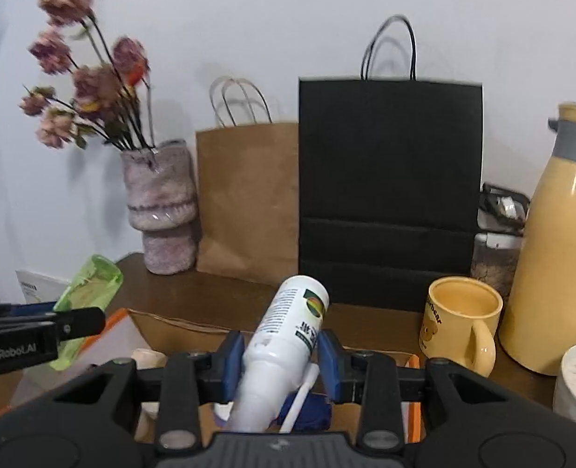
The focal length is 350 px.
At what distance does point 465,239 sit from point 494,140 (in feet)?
0.611

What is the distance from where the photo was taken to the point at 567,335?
0.288m

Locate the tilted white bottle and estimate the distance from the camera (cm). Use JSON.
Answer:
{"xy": [283, 343], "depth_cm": 12.7}

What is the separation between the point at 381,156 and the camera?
1.441ft

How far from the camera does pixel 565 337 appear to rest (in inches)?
11.40

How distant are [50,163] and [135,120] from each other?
0.475 meters

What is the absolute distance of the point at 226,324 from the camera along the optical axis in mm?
477

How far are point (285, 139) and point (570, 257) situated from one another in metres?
0.428

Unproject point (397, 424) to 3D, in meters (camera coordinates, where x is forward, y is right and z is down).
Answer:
(0.059, 0.022, 0.037)

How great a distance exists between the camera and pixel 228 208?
1.933 feet

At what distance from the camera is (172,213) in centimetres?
59.0

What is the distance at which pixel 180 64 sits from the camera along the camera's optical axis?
1.948 feet

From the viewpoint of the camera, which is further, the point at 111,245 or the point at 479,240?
the point at 111,245

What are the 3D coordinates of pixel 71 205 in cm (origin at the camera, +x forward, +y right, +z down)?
(82.3, -59.4, -8.7)

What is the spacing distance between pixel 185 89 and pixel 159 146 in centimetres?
14.5

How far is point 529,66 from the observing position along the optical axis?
405 millimetres

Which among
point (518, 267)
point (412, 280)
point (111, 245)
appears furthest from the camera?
point (111, 245)

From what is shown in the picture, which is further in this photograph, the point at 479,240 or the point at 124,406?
the point at 479,240
